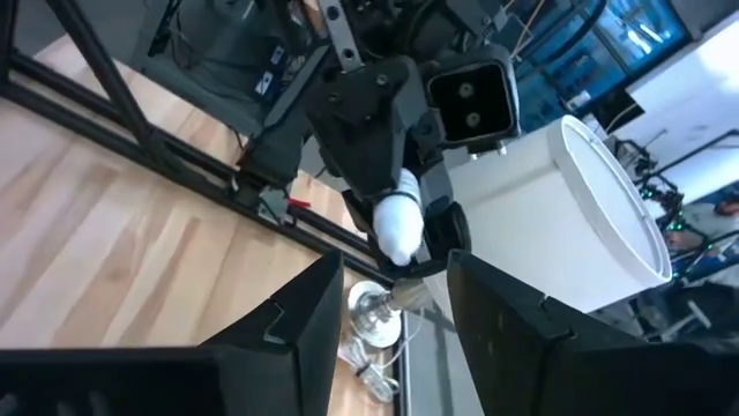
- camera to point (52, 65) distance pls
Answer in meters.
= 0.562
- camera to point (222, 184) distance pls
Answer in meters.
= 0.652
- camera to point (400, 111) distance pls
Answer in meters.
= 0.170
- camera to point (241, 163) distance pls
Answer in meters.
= 0.602
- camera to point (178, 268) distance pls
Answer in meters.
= 0.530
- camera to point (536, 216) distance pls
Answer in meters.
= 0.406
